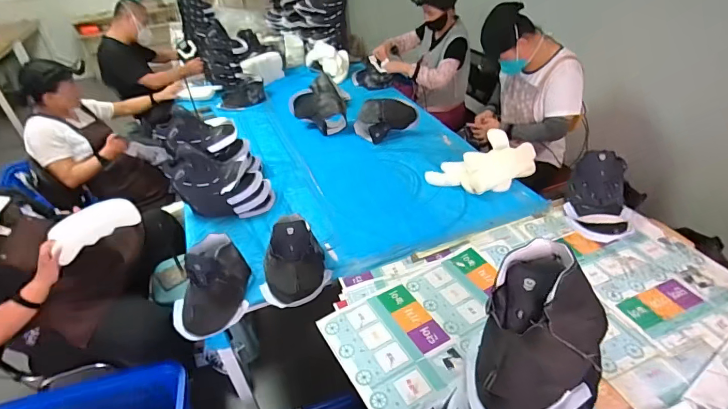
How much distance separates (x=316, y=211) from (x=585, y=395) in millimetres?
1041

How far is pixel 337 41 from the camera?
2.725m

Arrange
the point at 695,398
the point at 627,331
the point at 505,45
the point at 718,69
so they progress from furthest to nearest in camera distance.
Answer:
the point at 505,45 > the point at 718,69 > the point at 627,331 > the point at 695,398

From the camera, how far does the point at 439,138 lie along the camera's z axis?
1903 mm

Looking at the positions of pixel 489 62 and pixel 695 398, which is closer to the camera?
pixel 695 398

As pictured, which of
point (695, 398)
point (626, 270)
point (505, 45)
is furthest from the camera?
point (505, 45)

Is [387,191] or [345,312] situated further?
[387,191]

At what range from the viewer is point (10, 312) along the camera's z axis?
1.256m

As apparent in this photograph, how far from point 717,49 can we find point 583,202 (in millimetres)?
630

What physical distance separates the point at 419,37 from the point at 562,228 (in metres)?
1.723

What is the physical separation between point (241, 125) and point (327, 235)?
1067mm

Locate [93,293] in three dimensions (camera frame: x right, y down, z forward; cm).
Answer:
(-104.0, 34.2, 157.2)

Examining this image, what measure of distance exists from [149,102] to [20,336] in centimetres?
156.0

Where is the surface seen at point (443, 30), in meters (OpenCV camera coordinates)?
(0.466, -1.024, 2.396)

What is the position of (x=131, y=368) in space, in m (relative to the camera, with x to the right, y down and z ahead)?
(-0.862, 0.611, 1.514)

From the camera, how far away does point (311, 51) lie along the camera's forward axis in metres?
2.735

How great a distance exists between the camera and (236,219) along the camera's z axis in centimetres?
148.7

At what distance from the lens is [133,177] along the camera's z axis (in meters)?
2.119

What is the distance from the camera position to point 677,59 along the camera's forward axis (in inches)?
58.30

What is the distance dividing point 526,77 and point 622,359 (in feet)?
4.295

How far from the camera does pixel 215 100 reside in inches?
93.13

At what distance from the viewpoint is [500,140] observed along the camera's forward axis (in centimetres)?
158.6

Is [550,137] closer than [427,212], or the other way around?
[427,212]
